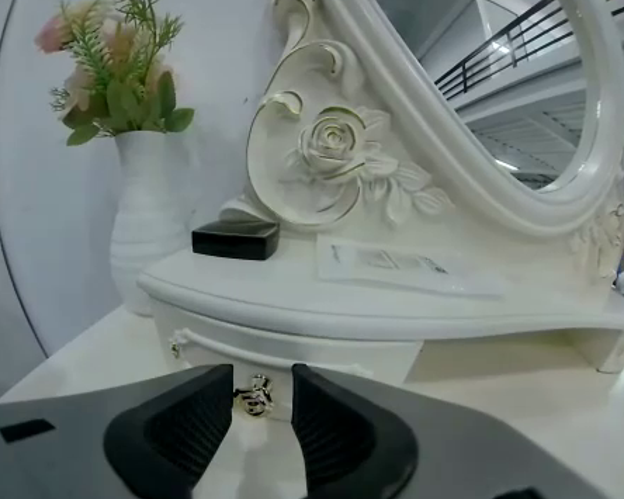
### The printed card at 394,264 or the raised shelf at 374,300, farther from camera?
printed card

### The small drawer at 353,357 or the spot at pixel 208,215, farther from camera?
spot at pixel 208,215

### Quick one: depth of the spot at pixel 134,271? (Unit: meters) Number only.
0.17

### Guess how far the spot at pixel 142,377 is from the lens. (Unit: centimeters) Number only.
12

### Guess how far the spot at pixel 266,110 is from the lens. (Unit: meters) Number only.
0.18

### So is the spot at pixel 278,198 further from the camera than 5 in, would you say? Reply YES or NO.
YES

